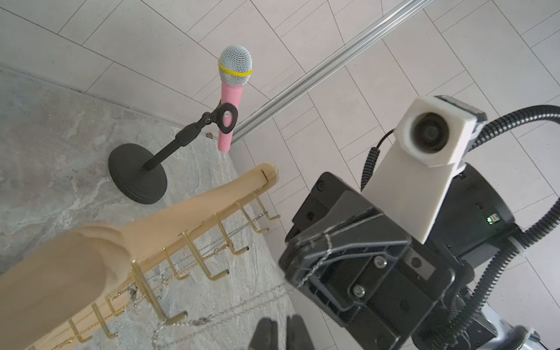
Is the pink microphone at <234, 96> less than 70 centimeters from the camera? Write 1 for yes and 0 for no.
1

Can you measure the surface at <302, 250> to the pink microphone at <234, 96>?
34.0 centimeters or so.

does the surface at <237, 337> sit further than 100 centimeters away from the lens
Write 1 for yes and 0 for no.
0

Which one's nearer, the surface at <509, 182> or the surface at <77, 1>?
It looks like the surface at <77, 1> is nearer.

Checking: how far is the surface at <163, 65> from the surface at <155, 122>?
I get 12.7 centimeters.

